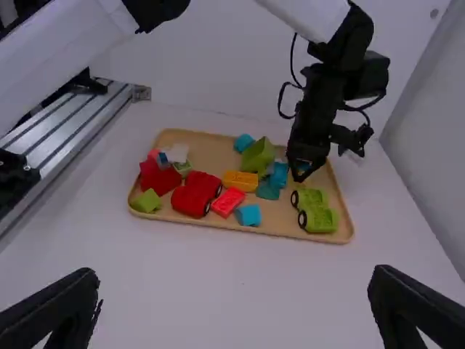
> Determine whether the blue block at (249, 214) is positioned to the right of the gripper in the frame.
yes
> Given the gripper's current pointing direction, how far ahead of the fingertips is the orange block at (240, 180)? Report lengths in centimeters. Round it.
Approximately 39 cm.
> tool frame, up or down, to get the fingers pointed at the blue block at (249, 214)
In the gripper's own frame, pointing straight at the blue block at (249, 214) requires the gripper to move down.
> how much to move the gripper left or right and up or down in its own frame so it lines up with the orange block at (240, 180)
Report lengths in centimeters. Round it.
You'd move 1 cm to the right and 16 cm down.
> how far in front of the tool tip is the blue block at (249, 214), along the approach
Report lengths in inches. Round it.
That'd be 12 in.
